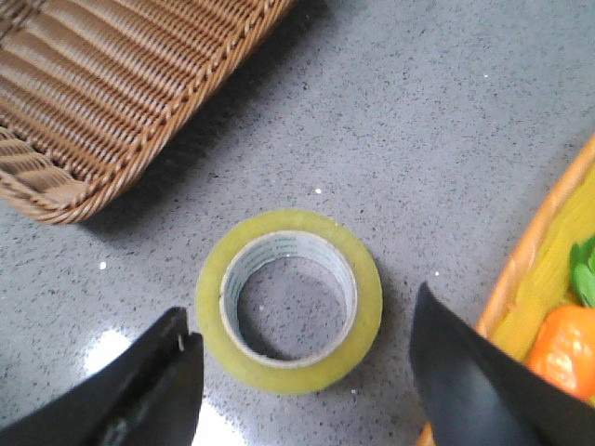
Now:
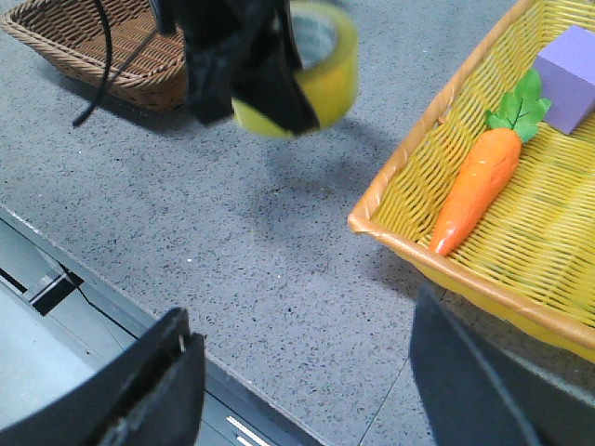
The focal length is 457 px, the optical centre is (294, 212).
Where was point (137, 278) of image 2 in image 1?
out of view
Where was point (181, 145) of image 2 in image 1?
[138, 267]
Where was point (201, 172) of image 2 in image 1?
hidden
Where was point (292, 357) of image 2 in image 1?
out of view
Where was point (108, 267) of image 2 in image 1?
out of view
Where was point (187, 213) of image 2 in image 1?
hidden
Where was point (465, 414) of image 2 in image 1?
on the gripper
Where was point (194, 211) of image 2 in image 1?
hidden
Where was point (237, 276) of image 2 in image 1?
out of view
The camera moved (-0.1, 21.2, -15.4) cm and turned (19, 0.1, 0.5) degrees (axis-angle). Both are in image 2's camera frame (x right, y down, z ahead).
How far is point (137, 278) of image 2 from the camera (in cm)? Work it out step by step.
In image 1: out of view, so can't triangulate
Depth ≈ 35.4 cm
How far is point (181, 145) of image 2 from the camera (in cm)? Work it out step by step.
In image 1: (138, 267)
Lens distortion: small
Without the rotation = (138, 267) rotated by (-19, -0.1, -0.5) degrees = (122, 435)
Shift in y = 435 - 145 = 290 px
Pixels from centre = 435 - 212 = 223 px
Depth = (focal length · move down - pixels from centre · move ahead) / shift = (457 · 21.2 - 223 · (-15.4)) / 290 = (9688.4 - (-3434.2)) / 290 = 13122.6 / 290 = 45.3 cm
